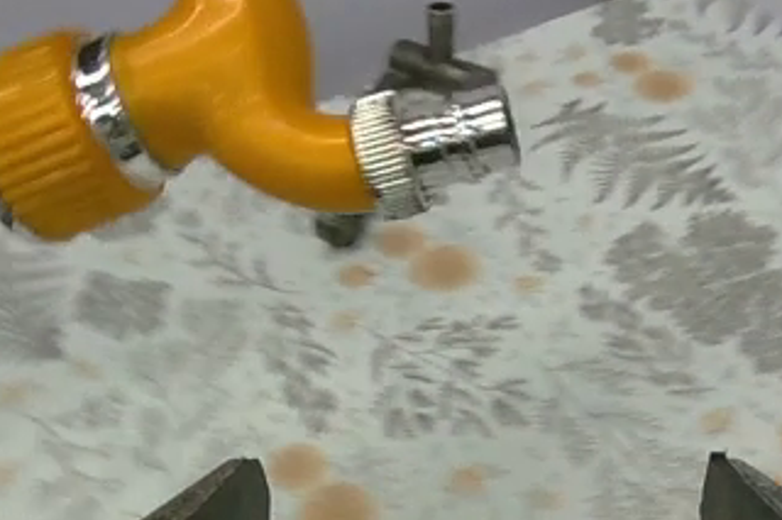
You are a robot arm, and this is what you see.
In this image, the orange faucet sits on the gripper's left.
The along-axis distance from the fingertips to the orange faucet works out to 6.5 centimeters.
